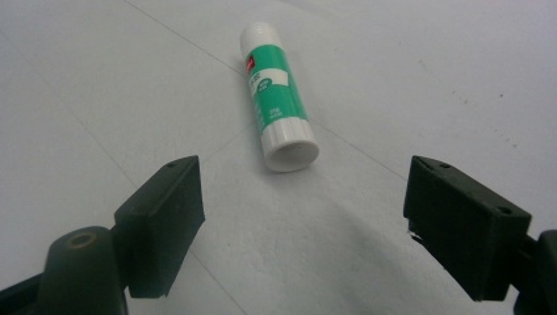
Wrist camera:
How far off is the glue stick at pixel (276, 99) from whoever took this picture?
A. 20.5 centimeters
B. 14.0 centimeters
B
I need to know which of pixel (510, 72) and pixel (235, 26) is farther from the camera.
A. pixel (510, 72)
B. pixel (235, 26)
B
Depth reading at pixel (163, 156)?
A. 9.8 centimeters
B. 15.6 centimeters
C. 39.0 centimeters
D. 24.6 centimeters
B
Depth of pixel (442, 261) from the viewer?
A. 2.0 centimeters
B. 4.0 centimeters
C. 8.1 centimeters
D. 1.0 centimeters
C
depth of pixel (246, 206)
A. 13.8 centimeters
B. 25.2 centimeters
A
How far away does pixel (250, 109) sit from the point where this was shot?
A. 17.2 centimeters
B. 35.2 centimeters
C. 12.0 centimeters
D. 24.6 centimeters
A
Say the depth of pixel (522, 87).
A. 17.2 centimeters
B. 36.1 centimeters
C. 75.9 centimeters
A
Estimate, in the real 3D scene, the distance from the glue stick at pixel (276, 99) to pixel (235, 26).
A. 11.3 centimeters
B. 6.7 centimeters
A
